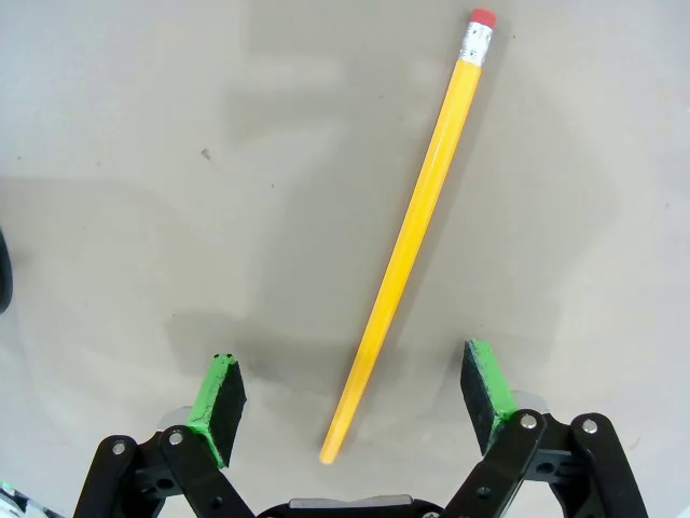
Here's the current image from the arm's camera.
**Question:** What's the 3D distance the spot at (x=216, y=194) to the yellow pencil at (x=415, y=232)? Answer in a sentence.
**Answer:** My estimate is 6.4 cm.

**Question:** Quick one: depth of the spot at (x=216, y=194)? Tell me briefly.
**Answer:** Maybe 11.9 cm.

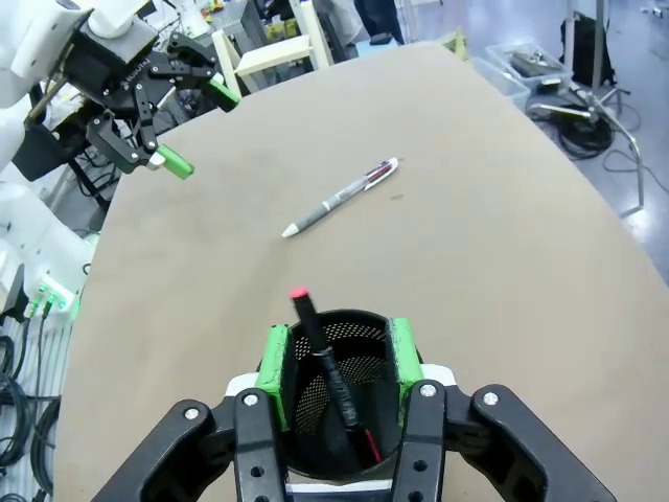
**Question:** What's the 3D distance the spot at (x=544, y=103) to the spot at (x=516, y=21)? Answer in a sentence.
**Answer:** My estimate is 137.0 cm.

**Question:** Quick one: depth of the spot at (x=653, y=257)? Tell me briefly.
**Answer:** Maybe 103.6 cm.

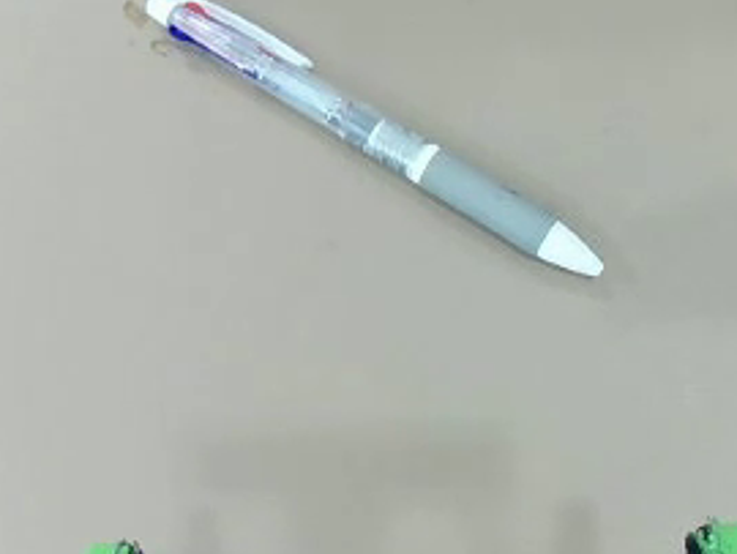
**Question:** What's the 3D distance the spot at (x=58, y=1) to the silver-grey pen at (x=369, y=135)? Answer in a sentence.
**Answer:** My estimate is 10.6 cm.

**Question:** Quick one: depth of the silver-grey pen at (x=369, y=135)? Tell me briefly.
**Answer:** Maybe 24.8 cm.

